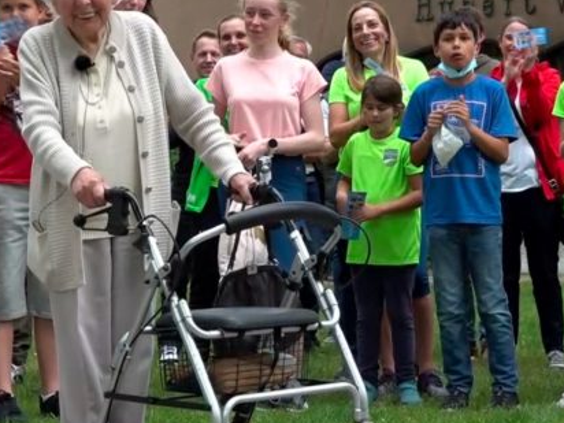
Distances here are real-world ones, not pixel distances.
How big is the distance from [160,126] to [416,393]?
3.50 m

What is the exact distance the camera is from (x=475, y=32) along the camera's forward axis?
34.0ft

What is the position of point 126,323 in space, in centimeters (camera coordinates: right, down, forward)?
(-59, 43, 740)

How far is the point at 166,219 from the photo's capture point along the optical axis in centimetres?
735

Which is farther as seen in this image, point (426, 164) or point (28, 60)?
point (426, 164)

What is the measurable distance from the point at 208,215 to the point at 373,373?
1.39 meters

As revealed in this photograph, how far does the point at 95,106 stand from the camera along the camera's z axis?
729cm

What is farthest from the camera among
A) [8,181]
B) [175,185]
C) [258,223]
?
[175,185]

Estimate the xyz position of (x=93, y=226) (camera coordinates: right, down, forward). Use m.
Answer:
(-0.70, 0.06, 7.26)

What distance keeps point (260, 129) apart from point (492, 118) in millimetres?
1242

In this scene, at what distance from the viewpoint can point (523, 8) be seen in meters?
36.5

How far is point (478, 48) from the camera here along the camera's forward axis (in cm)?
1068

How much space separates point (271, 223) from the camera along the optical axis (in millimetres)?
6582

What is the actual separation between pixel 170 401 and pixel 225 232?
0.64 meters

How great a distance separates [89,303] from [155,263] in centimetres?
65

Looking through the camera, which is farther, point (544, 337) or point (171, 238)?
point (544, 337)

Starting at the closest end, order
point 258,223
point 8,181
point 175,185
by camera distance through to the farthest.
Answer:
point 258,223 < point 8,181 < point 175,185

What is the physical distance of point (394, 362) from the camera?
1060 cm

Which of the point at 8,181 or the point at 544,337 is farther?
the point at 544,337

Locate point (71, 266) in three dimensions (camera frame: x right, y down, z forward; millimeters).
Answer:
(-775, 202, 7181)

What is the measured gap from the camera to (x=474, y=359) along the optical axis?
12.6 m

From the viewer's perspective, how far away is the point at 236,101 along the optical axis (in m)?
10.5

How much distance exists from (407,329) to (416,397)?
0.37 metres
